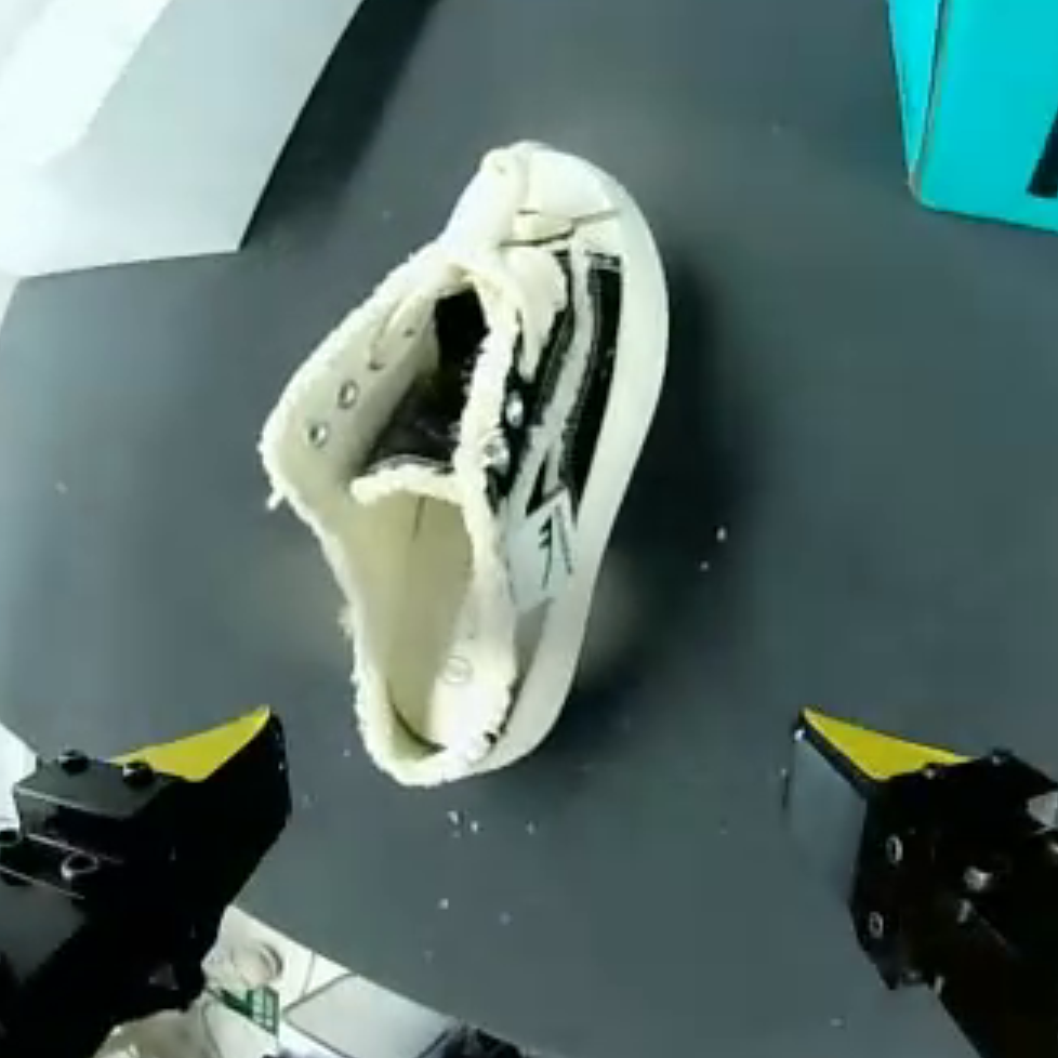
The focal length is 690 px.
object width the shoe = 131 mm
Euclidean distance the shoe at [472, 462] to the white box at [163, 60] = 332 mm
